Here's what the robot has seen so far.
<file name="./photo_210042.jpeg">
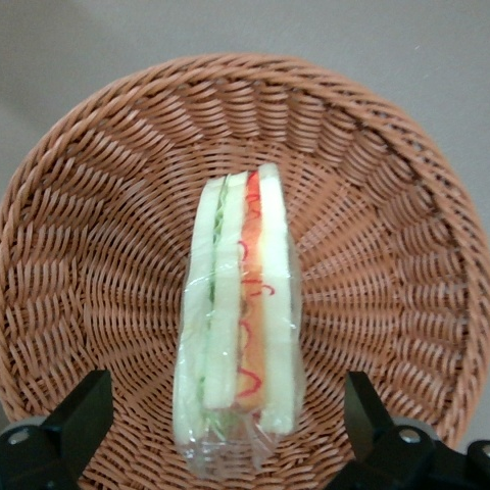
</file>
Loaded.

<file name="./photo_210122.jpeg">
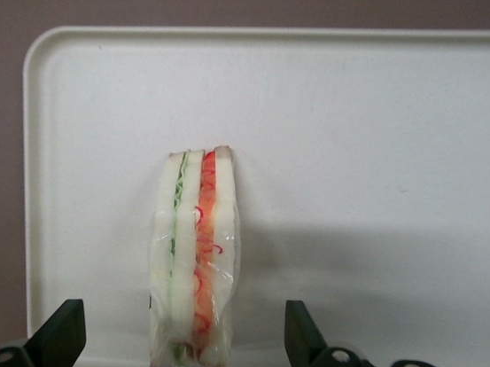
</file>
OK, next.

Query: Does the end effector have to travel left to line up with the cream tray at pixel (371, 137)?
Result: No
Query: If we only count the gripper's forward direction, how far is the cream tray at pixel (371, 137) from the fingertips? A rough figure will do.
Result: Around 0.09 metres to go.
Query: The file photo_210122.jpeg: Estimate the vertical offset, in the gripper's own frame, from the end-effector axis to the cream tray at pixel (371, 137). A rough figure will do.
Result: A correction of 0.08 metres up.
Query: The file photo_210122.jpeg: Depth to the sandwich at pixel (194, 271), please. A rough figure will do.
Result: I'd say 0.19 metres.
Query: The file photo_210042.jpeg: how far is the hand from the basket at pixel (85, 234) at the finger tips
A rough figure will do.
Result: The fingertips are 0.16 metres from the basket at pixel (85, 234).
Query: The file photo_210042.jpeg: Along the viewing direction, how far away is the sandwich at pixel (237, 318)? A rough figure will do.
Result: It's 0.17 metres away.
